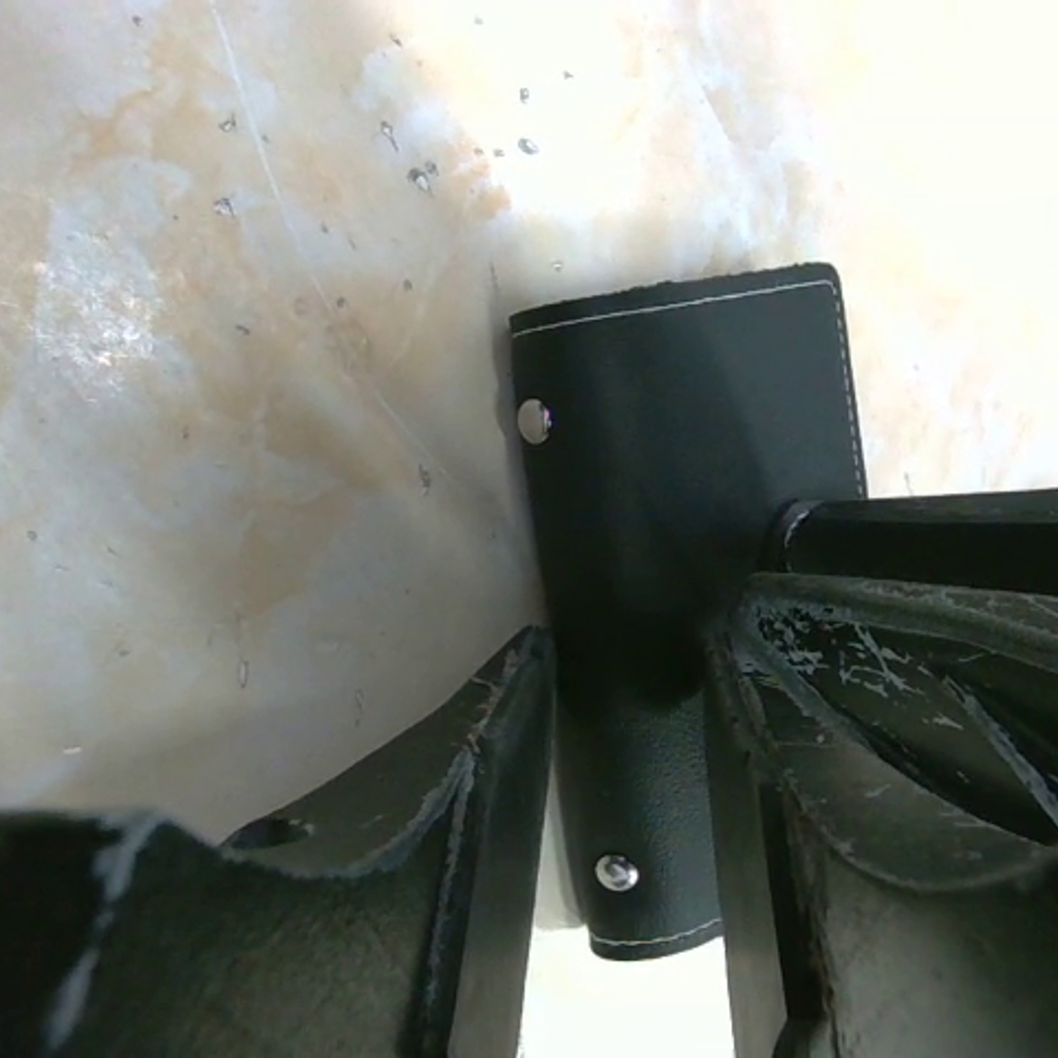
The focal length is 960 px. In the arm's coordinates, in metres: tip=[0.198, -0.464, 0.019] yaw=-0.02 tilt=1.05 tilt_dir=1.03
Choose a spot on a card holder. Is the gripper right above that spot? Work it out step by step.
Card holder: pixel (695, 419)
Going straight down, the gripper lands at: (619, 652)
Offset right in the picture ≈ 0.011 m
Offset up in the picture ≈ 0.037 m
Picture right, in the arm's axes = (cos(yaw), sin(yaw)) = (cos(-0.02), sin(-0.02)) = (1.000, -0.020)
Picture up, in the arm's axes = (-sin(yaw), cos(yaw)) = (0.020, 1.000)
Move = offset right × picture right + offset up × picture up = 0.011 × (1.000, -0.020) + 0.037 × (0.020, 1.000) = (0.012, 0.037) m
Target = tip + move = (0.198, -0.464) + (0.012, 0.037) = (0.210, -0.427) m
Distance to move = √(0.012² + 0.037²) = 0.039 m
Lined up (within 0.02 m)? 0.039 ≥ 0.02, so no
